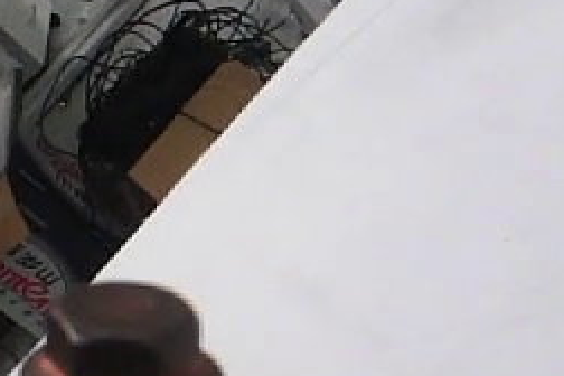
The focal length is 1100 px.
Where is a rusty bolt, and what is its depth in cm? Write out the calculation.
Position in the image: (124, 363)
Edge pixels: (34, 356), (207, 356)
Size in pixels = 207 − 34 = 173 px
Real size ≈ 1.8 cm
Distance from the camera = focal length × real size ÷ size in pixels = 1100 × 1.8 ÷ 173 = 11.4 cm
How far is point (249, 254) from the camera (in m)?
0.643
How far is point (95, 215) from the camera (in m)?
2.121
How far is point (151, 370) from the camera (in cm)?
11.0
